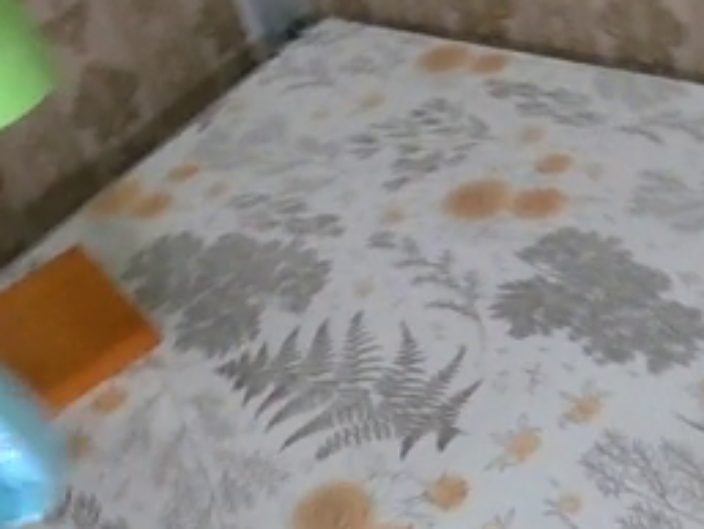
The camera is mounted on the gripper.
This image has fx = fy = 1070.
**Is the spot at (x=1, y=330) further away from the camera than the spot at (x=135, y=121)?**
nope

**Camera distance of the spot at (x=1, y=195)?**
837 mm

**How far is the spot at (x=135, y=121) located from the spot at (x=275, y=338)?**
354 mm

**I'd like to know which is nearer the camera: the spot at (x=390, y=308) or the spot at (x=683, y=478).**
the spot at (x=683, y=478)

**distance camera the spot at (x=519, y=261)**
616 mm

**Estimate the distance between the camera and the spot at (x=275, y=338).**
626 mm

